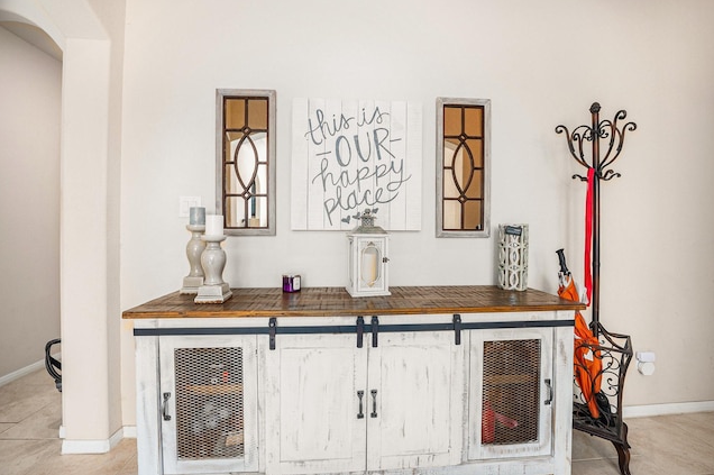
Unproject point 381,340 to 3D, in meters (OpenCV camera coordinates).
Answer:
(0.11, 0.46, 1.55)

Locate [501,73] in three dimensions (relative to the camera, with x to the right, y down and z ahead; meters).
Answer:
(0.88, -1.00, 2.13)

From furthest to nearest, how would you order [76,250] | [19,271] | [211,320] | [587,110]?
[19,271] → [587,110] → [76,250] → [211,320]

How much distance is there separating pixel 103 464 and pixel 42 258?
7.49 feet

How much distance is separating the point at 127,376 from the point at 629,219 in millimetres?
3190

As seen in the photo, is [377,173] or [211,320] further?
[377,173]

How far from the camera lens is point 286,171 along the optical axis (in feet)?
6.69

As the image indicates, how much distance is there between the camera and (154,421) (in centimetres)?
151

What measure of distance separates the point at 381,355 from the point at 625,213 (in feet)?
6.13

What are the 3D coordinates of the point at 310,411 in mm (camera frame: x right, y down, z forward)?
(-205, 765, 1547)

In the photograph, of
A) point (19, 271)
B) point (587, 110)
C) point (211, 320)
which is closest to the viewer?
point (211, 320)

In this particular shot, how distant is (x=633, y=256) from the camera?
225 centimetres

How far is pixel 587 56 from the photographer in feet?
7.21

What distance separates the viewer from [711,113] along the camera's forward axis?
2.31 m

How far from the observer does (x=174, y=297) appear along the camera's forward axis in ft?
5.80

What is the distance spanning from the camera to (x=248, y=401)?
1.53 m

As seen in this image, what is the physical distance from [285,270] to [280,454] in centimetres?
91

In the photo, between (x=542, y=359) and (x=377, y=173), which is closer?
(x=542, y=359)

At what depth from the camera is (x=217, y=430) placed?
1536mm

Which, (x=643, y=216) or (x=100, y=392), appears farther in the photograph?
(x=643, y=216)

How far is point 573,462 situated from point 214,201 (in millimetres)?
2410

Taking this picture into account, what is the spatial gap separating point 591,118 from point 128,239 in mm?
2871

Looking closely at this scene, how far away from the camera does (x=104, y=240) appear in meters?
1.88
